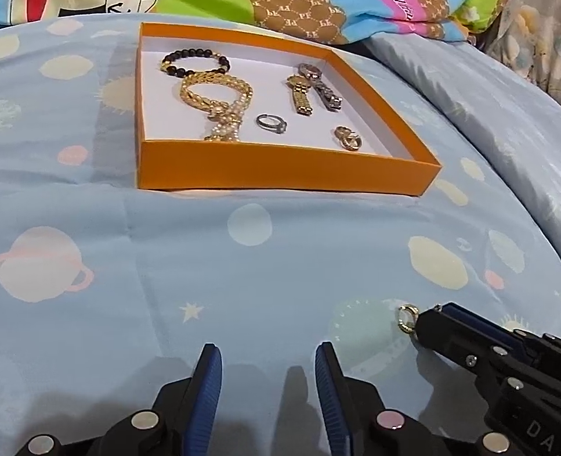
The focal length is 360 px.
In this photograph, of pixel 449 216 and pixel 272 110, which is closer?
pixel 449 216

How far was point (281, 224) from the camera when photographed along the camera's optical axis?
19.4cm

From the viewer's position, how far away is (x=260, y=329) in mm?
150

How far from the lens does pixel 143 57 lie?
0.944 feet

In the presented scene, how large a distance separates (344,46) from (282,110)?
13.11 inches

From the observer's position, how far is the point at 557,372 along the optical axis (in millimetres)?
127

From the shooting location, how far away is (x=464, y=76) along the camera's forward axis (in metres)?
0.526

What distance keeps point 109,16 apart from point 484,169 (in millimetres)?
471

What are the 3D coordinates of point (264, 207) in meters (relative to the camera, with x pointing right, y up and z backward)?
(-0.009, 0.011, -0.198)

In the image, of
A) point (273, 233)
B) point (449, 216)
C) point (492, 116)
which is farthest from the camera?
point (492, 116)

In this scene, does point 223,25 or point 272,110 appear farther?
point 223,25

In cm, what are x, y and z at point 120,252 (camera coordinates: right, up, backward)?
(-7.3, -1.0, -15.2)

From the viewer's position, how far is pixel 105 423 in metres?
0.103

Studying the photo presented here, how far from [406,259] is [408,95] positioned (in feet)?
1.045

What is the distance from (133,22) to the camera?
340mm

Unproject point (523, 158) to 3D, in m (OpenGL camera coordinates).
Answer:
(0.303, 0.093, -0.366)

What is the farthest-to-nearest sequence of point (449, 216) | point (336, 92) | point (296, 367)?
point (336, 92), point (449, 216), point (296, 367)

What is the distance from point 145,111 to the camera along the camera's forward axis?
229 millimetres

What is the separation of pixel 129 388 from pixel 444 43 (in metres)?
0.923

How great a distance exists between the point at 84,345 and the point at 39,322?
0.023 metres

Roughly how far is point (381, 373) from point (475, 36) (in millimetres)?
1175

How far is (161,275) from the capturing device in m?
0.152

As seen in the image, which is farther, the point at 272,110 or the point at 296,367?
the point at 272,110
